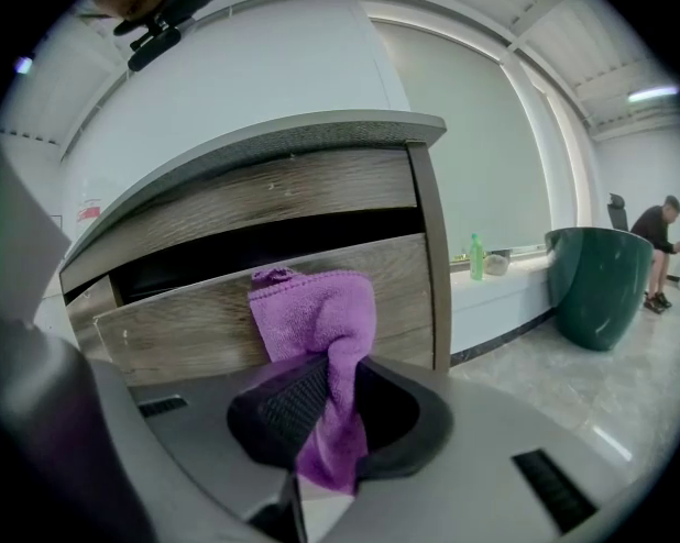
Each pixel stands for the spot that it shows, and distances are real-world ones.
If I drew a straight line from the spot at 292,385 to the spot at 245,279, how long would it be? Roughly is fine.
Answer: ~73 millimeters
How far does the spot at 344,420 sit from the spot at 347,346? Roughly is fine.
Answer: ~56 millimeters
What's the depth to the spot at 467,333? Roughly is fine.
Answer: ~673 millimeters
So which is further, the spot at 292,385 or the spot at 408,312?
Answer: the spot at 408,312
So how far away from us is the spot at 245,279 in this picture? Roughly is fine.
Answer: ~103 millimeters
